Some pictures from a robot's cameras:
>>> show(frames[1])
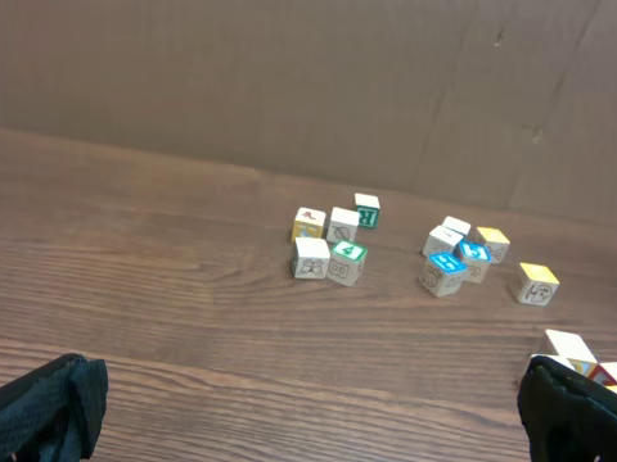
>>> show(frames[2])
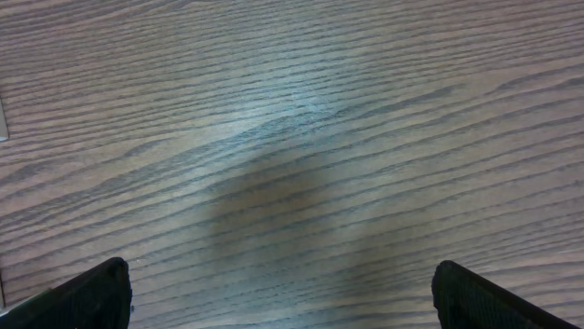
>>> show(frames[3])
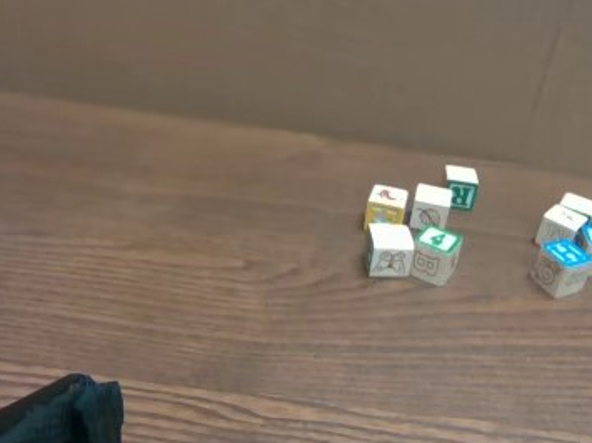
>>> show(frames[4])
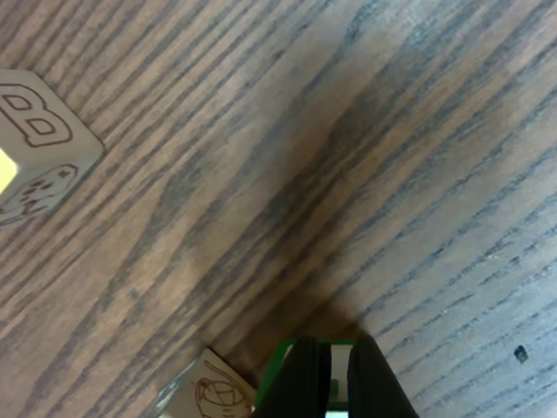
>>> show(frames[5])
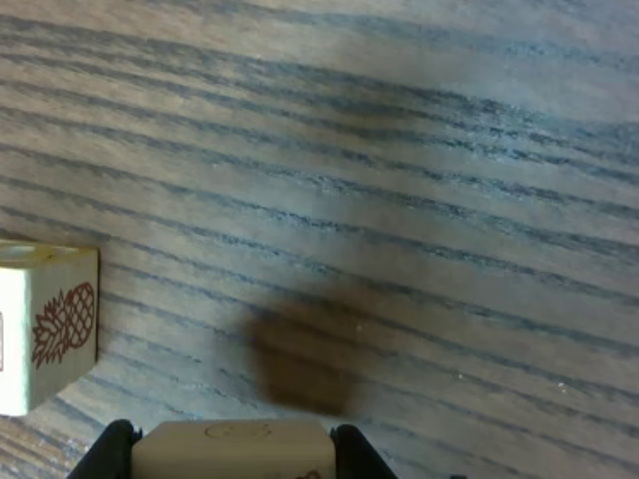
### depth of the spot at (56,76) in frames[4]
~12.1 cm

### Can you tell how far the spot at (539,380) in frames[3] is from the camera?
~31.8 cm

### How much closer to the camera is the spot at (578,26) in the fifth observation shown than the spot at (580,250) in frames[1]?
44.9 cm

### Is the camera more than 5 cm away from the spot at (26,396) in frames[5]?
Yes

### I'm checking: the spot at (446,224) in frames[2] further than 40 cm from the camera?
No

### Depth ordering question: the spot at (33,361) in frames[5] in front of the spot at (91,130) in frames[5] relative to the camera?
Yes

